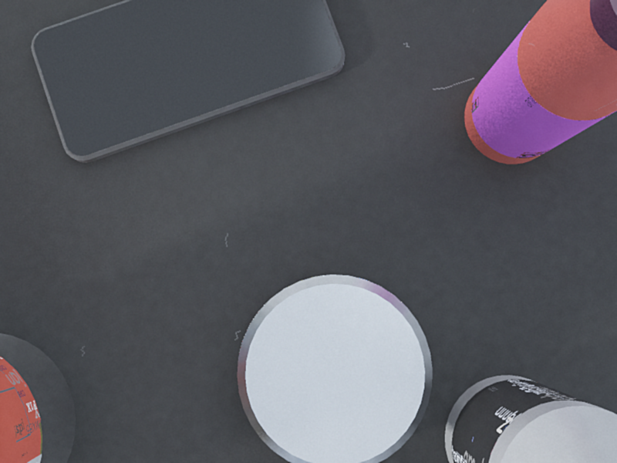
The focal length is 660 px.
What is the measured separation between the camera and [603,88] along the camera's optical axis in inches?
8.68

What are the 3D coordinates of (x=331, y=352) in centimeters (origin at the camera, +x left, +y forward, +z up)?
(-1.0, 28.6, -5.2)

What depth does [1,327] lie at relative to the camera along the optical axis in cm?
32.1

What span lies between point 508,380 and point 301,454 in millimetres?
99

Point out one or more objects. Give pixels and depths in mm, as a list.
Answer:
- phone (177,65): 325 mm

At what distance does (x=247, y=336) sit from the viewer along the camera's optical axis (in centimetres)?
28.9

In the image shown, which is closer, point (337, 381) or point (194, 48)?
point (337, 381)

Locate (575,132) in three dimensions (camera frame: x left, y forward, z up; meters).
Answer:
(-0.107, 0.266, 0.040)

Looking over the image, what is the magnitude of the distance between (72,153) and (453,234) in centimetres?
18.9

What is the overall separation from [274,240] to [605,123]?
17.4 centimetres

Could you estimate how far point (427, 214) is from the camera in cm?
32.6

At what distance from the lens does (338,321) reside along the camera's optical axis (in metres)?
0.287

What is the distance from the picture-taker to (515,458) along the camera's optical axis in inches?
8.98

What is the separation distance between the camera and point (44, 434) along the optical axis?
0.919 ft

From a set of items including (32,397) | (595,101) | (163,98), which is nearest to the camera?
(595,101)

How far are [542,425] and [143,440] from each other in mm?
184

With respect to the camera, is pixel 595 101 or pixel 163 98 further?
pixel 163 98

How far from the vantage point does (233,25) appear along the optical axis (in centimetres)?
32.7
